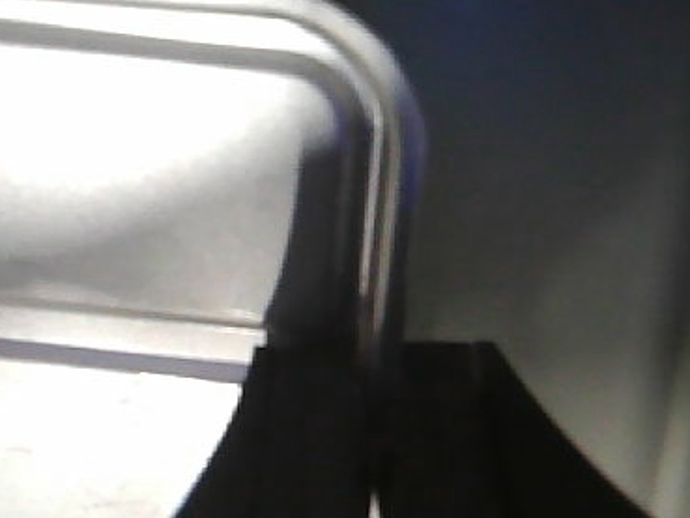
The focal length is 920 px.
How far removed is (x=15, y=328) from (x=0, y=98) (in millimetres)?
36

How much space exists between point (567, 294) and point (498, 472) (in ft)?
0.159

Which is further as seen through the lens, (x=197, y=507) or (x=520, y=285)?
(x=520, y=285)

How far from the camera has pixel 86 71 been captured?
110 millimetres

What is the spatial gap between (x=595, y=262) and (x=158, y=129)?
64 mm

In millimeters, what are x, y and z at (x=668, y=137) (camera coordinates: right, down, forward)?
(43, -16, 122)

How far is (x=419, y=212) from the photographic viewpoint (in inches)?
5.04

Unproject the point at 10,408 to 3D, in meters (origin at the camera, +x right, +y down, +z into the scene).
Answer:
(-0.048, 0.021, 0.138)

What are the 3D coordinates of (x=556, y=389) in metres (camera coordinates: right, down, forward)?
(0.032, 0.020, 0.141)

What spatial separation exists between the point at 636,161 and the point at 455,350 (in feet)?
0.125

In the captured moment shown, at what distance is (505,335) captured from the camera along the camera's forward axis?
0.452ft

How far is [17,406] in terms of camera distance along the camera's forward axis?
13.8 centimetres

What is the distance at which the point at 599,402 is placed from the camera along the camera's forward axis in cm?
14.2

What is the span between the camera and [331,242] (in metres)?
0.117

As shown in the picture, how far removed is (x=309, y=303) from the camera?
0.121 m

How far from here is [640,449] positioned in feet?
0.471

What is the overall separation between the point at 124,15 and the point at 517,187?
0.057m

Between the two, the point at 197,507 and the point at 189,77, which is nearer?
the point at 197,507

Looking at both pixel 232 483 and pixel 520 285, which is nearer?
pixel 232 483

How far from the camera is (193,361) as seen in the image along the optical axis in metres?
0.131
